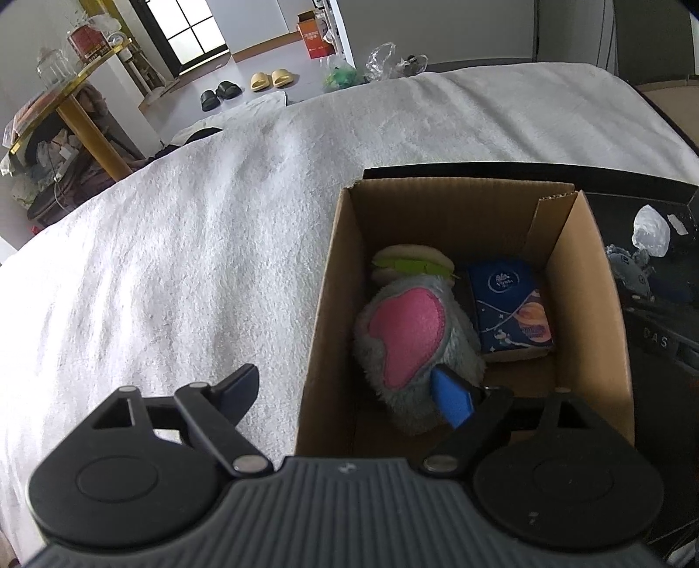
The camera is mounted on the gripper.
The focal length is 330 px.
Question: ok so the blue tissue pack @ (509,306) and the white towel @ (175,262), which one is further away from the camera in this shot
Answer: The white towel.

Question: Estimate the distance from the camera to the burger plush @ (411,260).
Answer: 20.7 cm.

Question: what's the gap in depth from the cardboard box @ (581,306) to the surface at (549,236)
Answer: 3.4 cm.

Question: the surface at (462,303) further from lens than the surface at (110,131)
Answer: No.

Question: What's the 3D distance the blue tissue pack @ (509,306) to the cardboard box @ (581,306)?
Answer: 5.1 cm.

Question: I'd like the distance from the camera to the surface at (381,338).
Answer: 16.4 cm.

